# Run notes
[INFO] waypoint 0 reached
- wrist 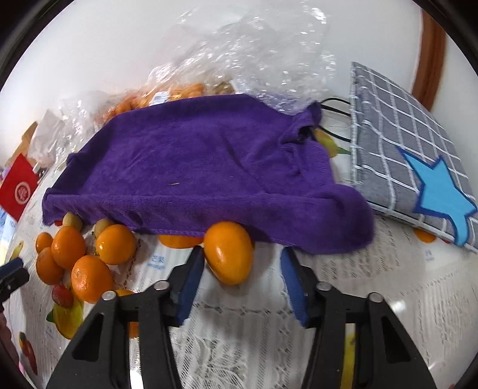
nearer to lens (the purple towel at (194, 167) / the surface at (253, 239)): The surface at (253, 239)
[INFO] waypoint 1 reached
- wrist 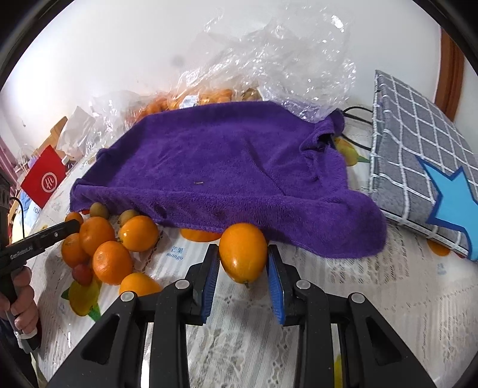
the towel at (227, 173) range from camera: 19.6 cm
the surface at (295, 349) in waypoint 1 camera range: 8.6 cm
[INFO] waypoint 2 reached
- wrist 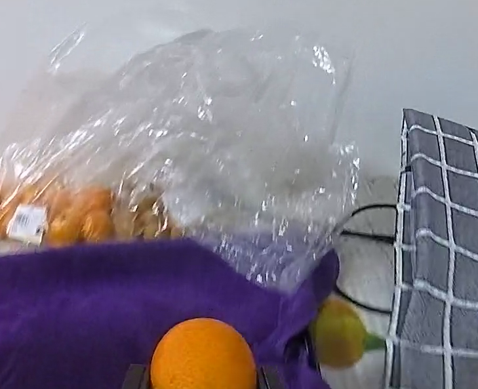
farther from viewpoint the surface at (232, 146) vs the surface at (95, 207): The surface at (95, 207)
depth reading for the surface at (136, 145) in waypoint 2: 40.1 cm
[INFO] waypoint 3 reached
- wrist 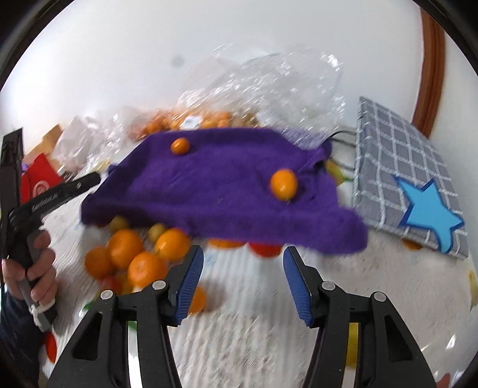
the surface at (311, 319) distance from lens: 6.2 cm
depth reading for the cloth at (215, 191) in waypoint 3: 24.7 cm
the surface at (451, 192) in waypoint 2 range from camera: 31.1 cm
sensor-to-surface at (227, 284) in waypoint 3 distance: 16.1 cm
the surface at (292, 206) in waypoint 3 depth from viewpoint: 21.3 cm
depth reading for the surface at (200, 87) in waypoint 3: 40.2 cm
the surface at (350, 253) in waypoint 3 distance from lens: 16.7 cm
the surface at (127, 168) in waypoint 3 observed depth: 27.6 cm
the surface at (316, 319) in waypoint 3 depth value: 6.1 cm
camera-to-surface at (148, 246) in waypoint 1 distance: 14.1 cm
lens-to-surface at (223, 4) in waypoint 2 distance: 39.5 cm
